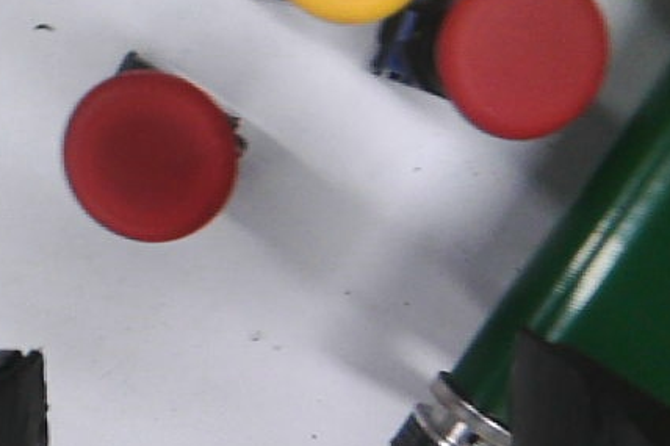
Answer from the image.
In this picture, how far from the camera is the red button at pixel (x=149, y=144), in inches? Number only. 6.6
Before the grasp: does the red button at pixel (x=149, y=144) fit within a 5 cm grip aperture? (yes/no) yes
